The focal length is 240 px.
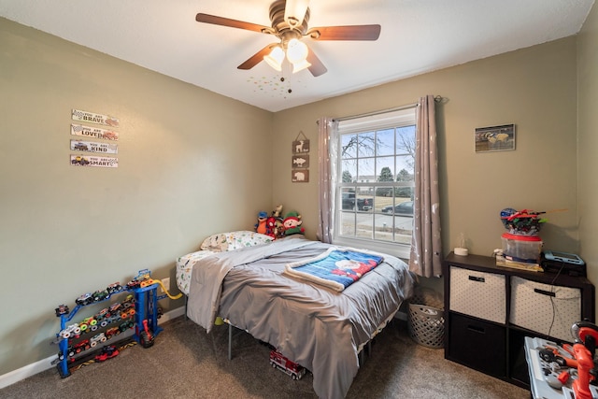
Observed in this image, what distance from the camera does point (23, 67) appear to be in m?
1.73

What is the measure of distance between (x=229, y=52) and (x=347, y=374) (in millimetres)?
2435

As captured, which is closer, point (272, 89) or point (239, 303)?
point (239, 303)

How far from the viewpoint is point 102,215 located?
208cm

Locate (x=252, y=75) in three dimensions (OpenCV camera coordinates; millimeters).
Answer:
(-467, -1254, 2449)

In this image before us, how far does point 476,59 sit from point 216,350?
11.0 feet

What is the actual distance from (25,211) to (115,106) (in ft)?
3.43

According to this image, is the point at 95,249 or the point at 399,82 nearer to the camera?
the point at 95,249

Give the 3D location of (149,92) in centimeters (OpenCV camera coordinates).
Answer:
(-145, -104, 236)

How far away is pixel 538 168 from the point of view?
1.90m

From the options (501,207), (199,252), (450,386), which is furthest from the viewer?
(199,252)

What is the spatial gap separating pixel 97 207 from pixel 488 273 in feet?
10.3

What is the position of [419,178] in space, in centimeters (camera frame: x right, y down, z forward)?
(114, -20, 231)

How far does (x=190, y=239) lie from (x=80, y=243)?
3.00 ft

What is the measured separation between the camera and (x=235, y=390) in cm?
161

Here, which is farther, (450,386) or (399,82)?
(399,82)

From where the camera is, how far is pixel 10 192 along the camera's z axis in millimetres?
1687

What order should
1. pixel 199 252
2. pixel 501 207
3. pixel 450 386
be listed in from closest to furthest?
1. pixel 450 386
2. pixel 501 207
3. pixel 199 252

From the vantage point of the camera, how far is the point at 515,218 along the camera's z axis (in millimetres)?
1803

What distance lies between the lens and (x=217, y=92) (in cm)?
290

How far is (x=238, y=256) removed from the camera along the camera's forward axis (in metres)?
2.21

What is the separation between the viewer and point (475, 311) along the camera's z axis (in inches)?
71.5

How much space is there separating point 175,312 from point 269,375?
135 cm
